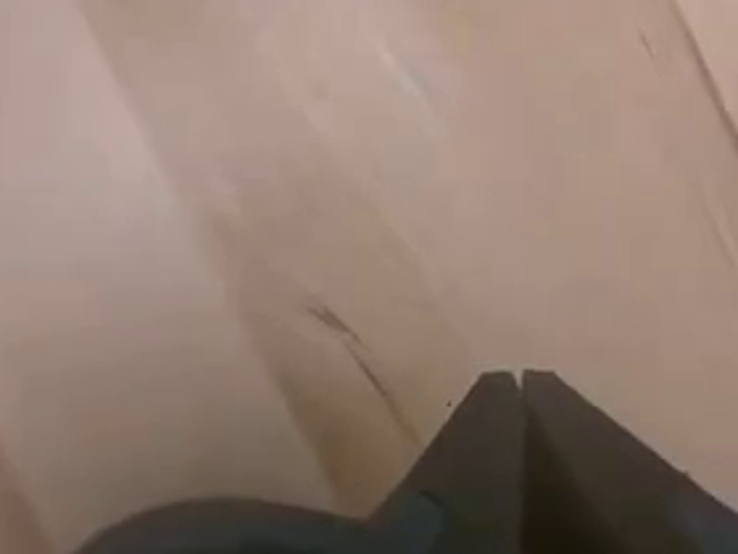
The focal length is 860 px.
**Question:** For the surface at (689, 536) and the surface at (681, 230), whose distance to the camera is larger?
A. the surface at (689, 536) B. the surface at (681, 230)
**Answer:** B

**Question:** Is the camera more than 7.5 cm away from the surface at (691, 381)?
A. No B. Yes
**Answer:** B

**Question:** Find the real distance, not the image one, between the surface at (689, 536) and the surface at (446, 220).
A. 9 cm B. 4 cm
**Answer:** A

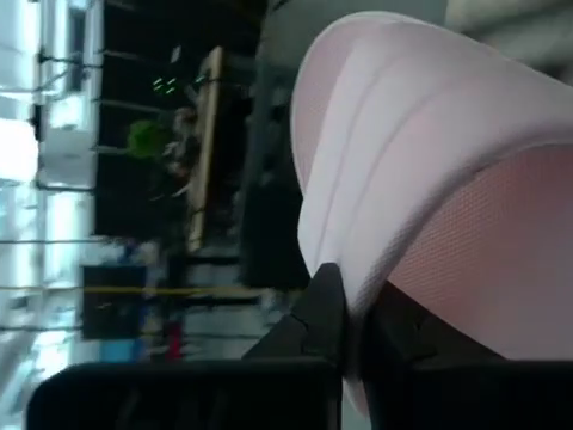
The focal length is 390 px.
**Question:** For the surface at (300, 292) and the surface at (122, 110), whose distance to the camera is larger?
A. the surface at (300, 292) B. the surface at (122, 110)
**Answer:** B

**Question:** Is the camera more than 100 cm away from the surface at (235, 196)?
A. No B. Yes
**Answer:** B

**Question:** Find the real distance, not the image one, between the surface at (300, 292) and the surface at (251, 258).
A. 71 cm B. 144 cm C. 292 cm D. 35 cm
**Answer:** D

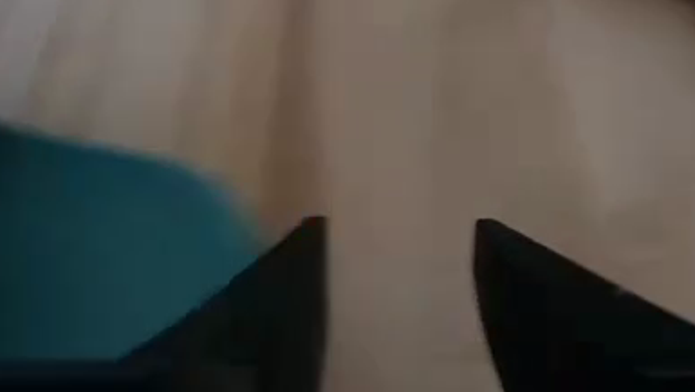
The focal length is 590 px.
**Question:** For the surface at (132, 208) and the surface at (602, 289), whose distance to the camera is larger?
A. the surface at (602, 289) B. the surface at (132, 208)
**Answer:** B

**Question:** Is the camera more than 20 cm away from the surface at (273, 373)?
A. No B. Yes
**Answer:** A

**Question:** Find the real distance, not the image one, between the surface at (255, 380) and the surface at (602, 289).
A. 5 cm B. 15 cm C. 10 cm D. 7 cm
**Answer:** A

